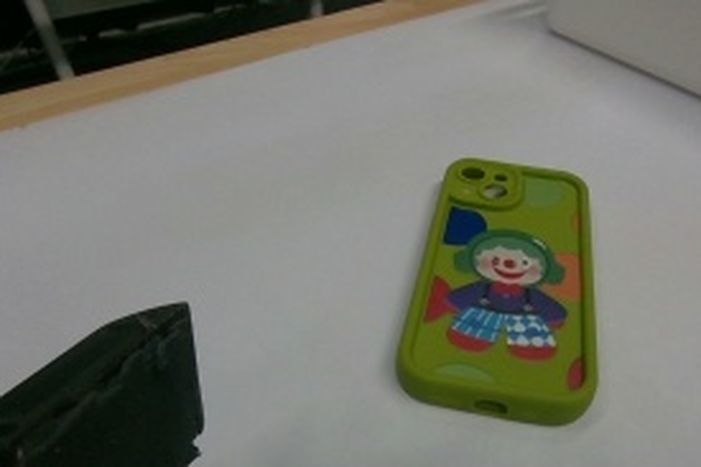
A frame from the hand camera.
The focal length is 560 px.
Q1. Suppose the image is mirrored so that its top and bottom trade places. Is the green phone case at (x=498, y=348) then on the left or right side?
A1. Right.

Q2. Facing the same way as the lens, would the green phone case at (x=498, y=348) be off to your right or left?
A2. Right.

